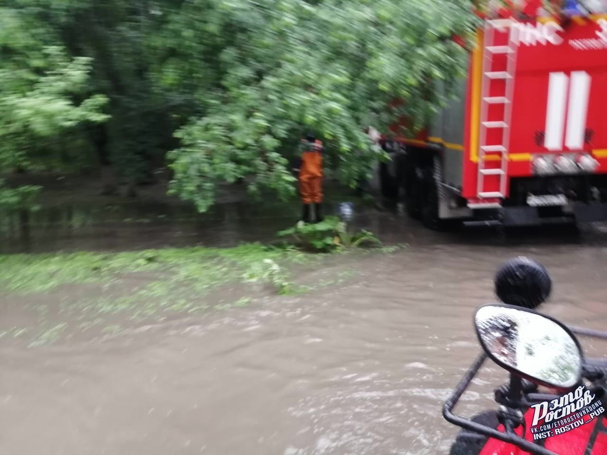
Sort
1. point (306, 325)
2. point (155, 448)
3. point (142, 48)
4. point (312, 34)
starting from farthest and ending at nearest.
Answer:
point (142, 48) → point (312, 34) → point (306, 325) → point (155, 448)

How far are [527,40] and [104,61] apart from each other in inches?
221

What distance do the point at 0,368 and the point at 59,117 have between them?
2517 mm

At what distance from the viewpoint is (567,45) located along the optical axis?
6.47 meters

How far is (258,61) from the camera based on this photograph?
6422mm

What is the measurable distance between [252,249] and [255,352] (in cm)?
301

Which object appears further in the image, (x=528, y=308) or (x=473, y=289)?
(x=473, y=289)

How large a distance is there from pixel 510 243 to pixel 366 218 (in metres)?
2.68

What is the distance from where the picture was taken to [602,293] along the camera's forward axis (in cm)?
576

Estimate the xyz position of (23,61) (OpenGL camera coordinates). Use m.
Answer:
(-3.03, 1.80, -6.11)

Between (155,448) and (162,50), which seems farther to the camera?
(162,50)

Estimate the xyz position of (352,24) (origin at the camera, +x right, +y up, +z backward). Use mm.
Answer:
(517, 2160, -5980)

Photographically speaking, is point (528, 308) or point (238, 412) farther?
point (238, 412)

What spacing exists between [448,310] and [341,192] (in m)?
6.92

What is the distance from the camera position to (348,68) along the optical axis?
20.9ft

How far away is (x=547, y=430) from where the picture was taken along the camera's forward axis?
1.74 meters

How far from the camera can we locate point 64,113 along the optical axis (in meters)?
5.66

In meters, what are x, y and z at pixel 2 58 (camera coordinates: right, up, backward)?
(-3.26, 1.83, -6.10)

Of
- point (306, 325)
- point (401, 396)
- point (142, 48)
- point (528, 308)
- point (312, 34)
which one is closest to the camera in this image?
point (528, 308)

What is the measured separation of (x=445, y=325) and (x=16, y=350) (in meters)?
3.68

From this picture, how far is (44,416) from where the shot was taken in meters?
3.68

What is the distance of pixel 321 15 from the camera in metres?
5.88

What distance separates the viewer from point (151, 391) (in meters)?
3.98
